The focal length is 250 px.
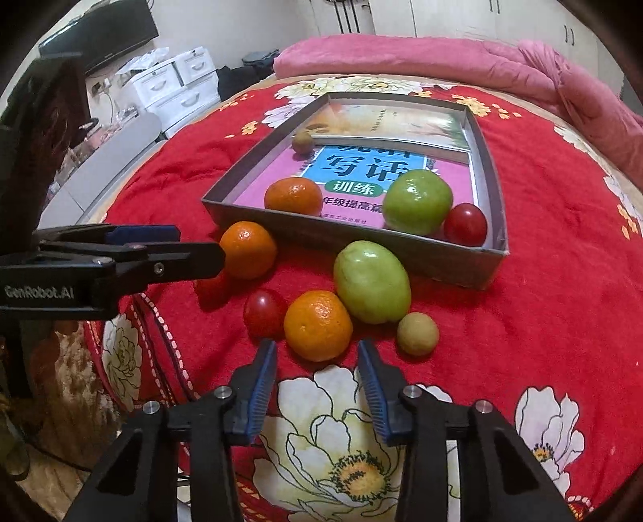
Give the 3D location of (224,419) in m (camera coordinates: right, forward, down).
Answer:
(-0.030, 0.066, 0.044)

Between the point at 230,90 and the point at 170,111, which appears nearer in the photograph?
the point at 170,111

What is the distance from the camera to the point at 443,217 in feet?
0.45

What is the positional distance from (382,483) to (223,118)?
1.909ft

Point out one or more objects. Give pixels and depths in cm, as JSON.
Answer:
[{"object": "grey tray", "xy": [494, 181], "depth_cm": 14.3}, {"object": "small tan fruit", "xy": [418, 334], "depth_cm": 11.8}, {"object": "loose green fruit", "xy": [372, 281], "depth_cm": 12.1}]

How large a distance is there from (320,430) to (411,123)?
1.084 ft

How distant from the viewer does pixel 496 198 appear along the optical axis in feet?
0.44

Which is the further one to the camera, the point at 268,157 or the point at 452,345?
the point at 268,157

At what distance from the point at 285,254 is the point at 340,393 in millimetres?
103

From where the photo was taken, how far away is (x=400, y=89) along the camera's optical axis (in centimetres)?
34.1

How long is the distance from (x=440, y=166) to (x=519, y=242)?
4.29 inches

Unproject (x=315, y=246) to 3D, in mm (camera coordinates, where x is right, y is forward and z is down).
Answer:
(-3, 167, -24)

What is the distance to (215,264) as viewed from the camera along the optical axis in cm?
11.7

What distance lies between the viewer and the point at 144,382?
0.15m

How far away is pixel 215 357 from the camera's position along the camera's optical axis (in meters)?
0.14

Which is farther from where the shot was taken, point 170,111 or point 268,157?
point 170,111

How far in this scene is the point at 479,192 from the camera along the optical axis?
17.1 cm

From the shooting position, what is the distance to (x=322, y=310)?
0.414 feet
